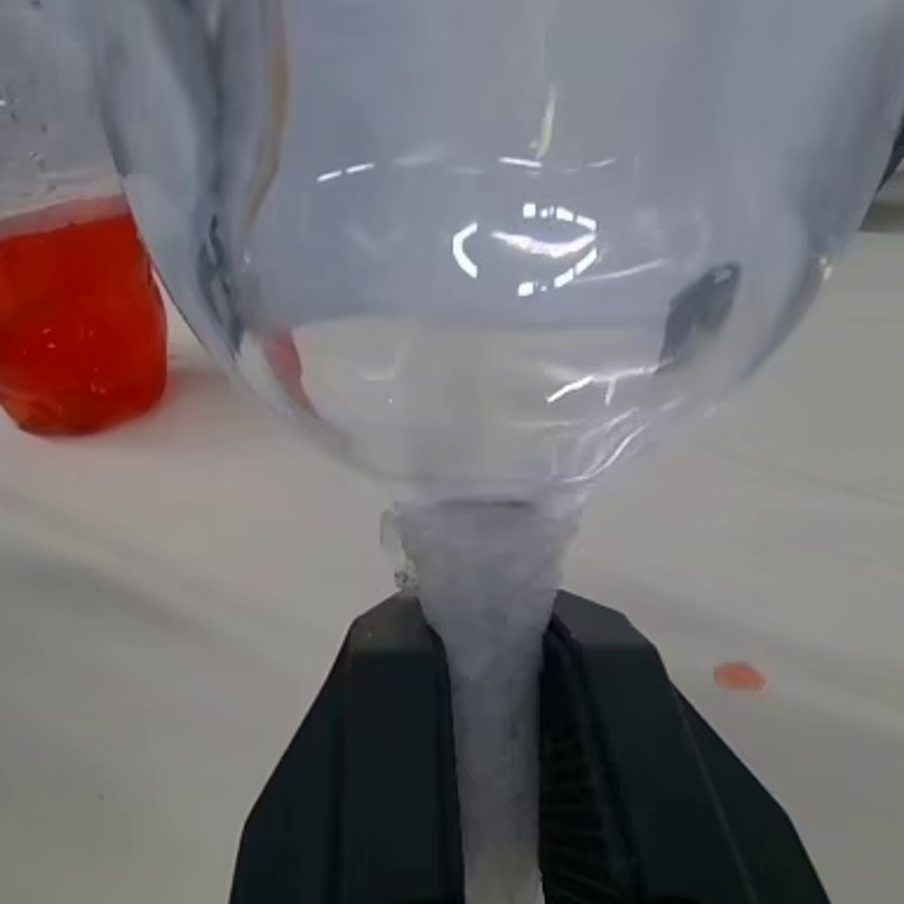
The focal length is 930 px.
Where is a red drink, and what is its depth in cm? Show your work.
Location: (57, 294)
Edges: (34, 214), (98, 428)
Apparent size = √((98 - 34)² + (428 - 214)²) = 223 px
Physical size ≈ 7.1 cm
Distance = focal length × physical size / apparent size = 930 × 7.1 / 223 = 29.6 cm
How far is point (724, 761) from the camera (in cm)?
6.7
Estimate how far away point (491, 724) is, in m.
0.082
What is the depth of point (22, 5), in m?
0.250
